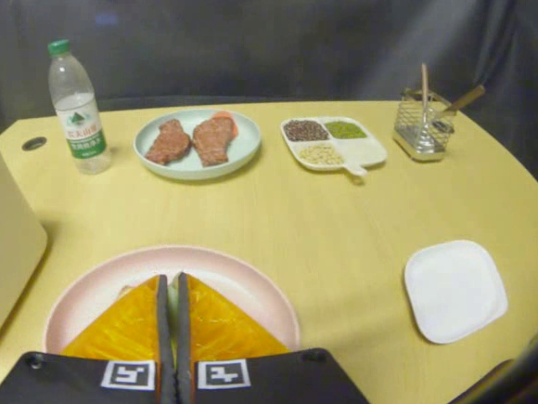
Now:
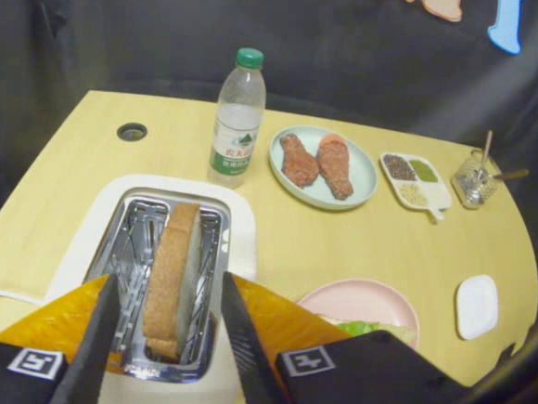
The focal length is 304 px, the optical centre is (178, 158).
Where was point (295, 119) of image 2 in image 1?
[189, 108]
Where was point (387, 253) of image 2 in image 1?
[268, 221]
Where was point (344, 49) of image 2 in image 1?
[240, 33]
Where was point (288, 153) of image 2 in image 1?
[160, 136]
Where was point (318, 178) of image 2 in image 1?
[191, 153]
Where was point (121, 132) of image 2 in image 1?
[26, 145]
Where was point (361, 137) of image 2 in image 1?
[264, 111]
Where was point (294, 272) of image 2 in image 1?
[125, 244]
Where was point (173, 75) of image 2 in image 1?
hidden
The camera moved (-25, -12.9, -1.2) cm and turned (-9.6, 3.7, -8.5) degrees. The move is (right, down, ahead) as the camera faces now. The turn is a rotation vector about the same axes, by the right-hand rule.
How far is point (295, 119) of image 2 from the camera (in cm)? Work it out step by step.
Match in image 1: (189, 108)
Lens distortion: too large to triangulate
Depth ≈ 66.1 cm
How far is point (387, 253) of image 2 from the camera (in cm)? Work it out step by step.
Match in image 1: (268, 221)
Lens distortion: too large to triangulate
Depth ≈ 37.0 cm
